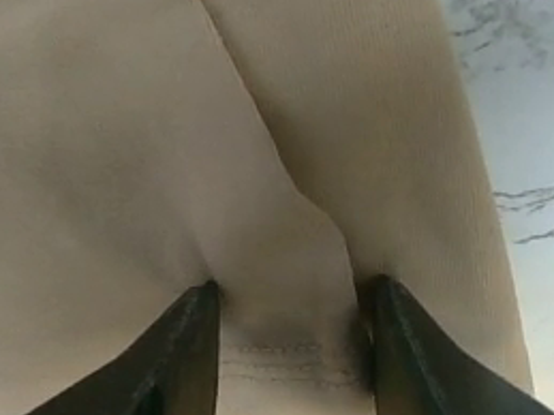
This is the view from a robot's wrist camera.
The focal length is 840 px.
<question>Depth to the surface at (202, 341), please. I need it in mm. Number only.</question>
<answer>124</answer>
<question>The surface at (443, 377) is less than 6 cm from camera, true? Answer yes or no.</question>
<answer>No</answer>
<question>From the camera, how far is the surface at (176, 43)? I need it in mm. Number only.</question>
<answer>119</answer>
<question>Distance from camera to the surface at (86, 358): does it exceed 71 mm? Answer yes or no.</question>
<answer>Yes</answer>
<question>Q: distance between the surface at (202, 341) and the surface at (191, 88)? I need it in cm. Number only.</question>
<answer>3.7</answer>
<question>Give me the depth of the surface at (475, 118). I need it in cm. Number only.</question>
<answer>13.0</answer>
